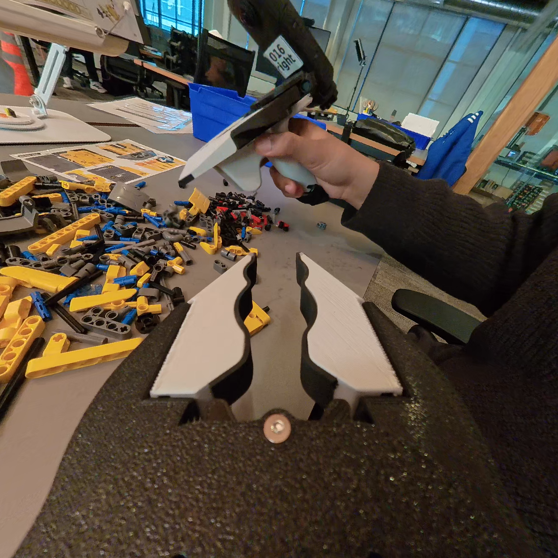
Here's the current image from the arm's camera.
How far away from the viewer does the surface at column 271, row 202 sit? Tell me briefly.
Answer:
It's 39.8 centimeters away.
How far is the surface at column 109, row 409 from where the picture was taken? Tell me briefly.
Answer:
Maybe 5.9 centimeters.
Compute the depth of the surface at column 515, row 57 in camera coordinates. Tell me briefly.
Answer:
It's about 392.1 centimeters away.
How much more distant from the viewpoint is the surface at column 367, row 272 than the surface at column 93, row 384? Tell me briefly.
Answer:
Around 17.4 centimeters, I think.
what depth is the surface at column 465, row 117 at
Tell me briefly.
Answer:
About 154.5 centimeters from the camera.
What is the Euclidean distance between the surface at column 93, row 384 and the surface at column 515, row 57? Tell me briefly.
Answer:
It's about 670.7 centimeters.
Guess how far the surface at column 79, row 41 is from the lens. Tell me briefly.
Answer:
Roughly 31.7 centimeters.
What is the direct line distance between the surface at column 367, row 272 and the surface at column 79, row 41? Tell me briefly.
Answer:
Around 49.7 centimeters.
